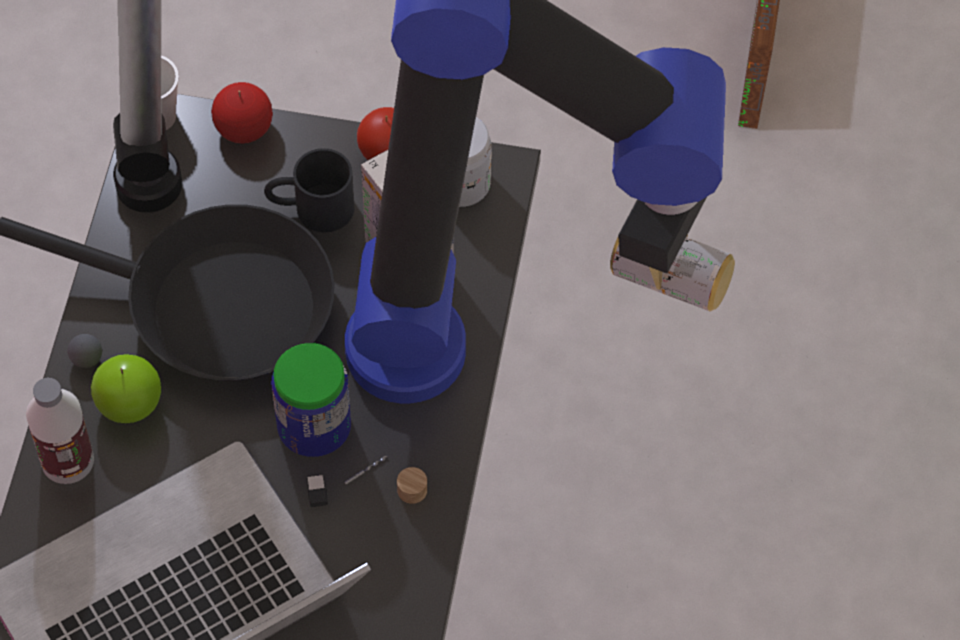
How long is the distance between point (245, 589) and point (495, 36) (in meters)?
0.773

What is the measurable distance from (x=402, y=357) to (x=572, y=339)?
3.875 ft

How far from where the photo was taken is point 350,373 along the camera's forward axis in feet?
9.243

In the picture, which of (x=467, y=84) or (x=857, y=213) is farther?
(x=857, y=213)

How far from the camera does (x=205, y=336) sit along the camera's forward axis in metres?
2.836

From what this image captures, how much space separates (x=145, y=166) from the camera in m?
2.851

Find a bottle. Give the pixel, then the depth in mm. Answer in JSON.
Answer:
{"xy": [59, 432], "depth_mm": 2640}

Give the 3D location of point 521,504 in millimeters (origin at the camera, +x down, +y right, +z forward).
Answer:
(285, 64, 3733)

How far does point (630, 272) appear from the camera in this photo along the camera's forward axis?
260.7 centimetres

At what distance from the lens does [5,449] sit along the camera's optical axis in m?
3.771

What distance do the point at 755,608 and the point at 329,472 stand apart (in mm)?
1104

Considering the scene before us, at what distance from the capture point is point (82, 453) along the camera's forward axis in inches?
106.48

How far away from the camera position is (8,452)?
376.8cm

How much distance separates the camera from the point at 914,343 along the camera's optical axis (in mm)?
3887

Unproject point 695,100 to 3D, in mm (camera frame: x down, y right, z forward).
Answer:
(-213, 209, 2344)

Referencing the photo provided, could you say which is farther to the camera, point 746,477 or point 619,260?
point 746,477

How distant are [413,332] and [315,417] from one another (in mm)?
143

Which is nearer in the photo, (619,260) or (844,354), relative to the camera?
(619,260)

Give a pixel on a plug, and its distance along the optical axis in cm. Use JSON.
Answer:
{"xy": [317, 492], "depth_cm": 272.7}
